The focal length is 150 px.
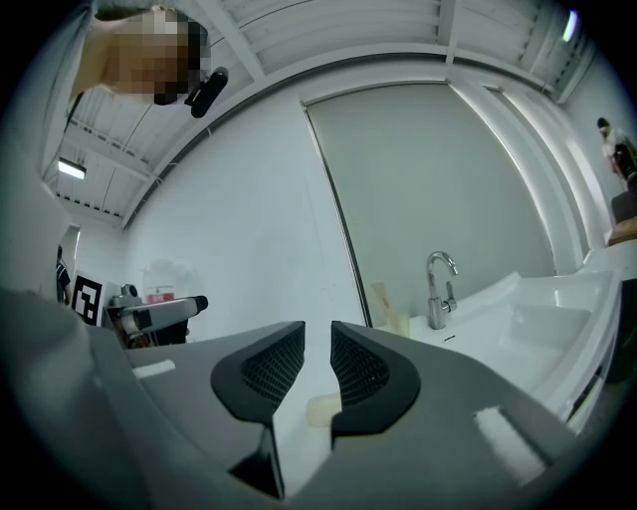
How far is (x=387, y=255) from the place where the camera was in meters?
0.70

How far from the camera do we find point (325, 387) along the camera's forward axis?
0.36 metres

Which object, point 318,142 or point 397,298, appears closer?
point 397,298

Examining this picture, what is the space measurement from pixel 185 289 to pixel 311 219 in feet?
3.17

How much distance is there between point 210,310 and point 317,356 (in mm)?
657

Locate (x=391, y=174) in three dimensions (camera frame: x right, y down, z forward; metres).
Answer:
(0.410, -0.438, 0.763)

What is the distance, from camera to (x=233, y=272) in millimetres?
712

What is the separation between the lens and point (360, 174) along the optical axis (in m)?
0.81

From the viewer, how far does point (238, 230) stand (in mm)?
751

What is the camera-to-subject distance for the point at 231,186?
0.84 metres

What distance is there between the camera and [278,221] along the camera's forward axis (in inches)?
27.28

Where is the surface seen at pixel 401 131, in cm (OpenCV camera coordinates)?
(55.3, -81.1, 79.0)

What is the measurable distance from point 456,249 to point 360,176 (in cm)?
65.5

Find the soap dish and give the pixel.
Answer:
[320, 408]

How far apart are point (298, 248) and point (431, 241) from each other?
65.8 cm

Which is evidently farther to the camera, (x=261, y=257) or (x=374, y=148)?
(x=374, y=148)

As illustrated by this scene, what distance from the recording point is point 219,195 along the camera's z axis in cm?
86.0
